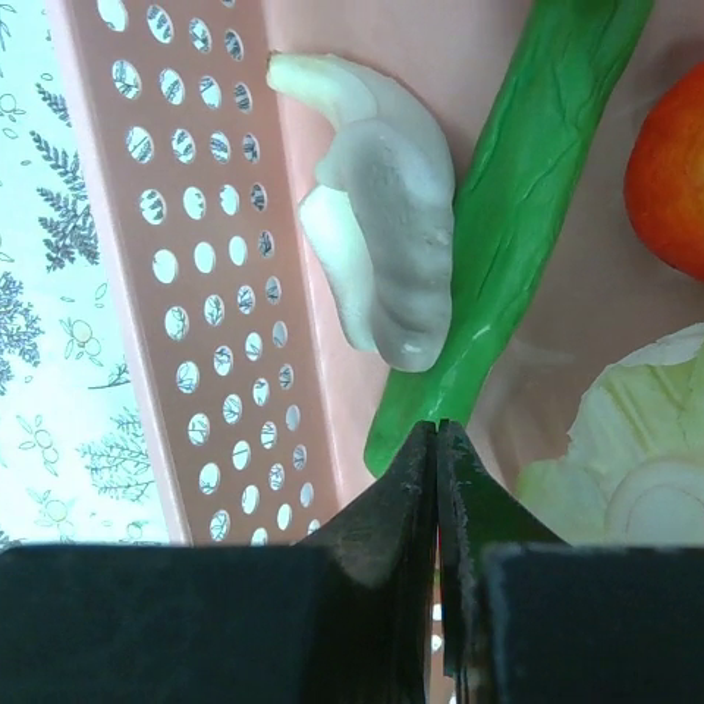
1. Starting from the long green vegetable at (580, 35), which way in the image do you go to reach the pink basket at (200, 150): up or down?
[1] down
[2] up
1
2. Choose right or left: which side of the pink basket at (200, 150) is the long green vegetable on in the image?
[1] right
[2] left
1
